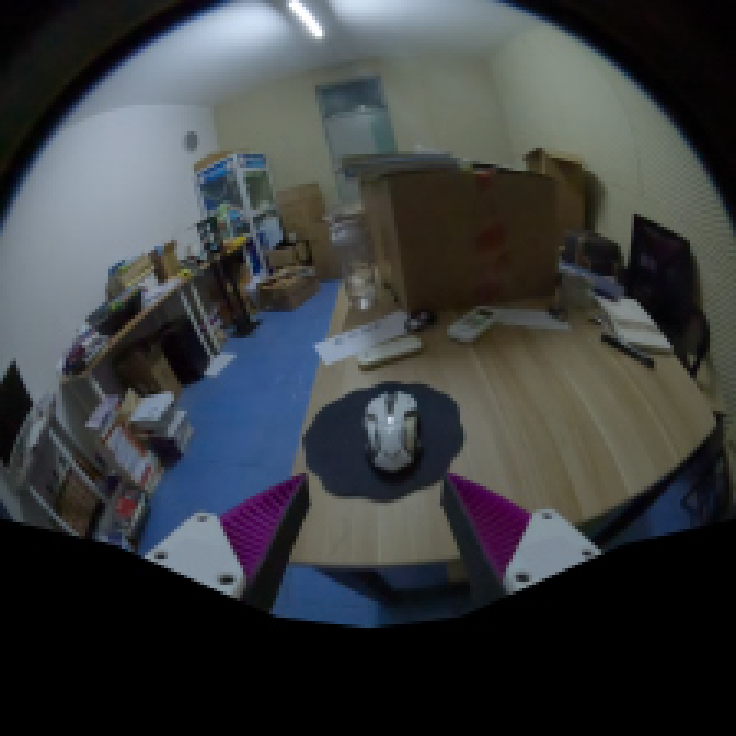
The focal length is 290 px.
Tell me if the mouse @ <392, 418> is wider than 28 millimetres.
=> Yes
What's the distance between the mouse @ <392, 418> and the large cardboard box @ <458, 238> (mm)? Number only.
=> 403
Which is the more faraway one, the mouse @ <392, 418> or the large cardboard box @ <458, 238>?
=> large cardboard box
